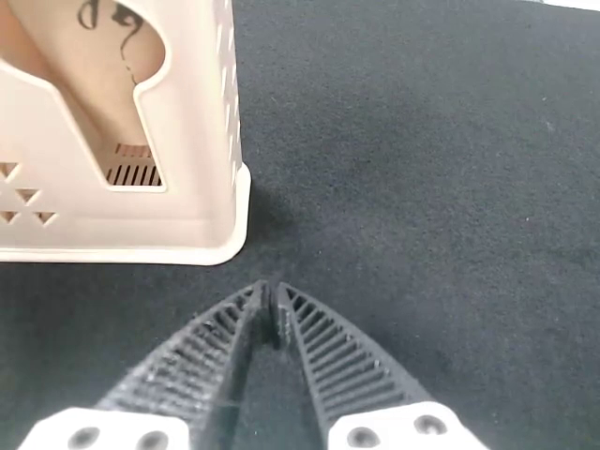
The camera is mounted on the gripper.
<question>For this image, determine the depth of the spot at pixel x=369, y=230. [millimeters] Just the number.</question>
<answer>223</answer>
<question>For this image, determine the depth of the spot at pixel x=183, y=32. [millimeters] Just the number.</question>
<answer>116</answer>
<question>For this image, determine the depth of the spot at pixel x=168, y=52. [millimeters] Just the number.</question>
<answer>120</answer>
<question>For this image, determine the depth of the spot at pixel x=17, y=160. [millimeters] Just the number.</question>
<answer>147</answer>
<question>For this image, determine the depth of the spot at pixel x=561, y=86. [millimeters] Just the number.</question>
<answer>298</answer>
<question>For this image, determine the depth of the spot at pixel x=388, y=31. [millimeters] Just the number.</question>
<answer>324</answer>
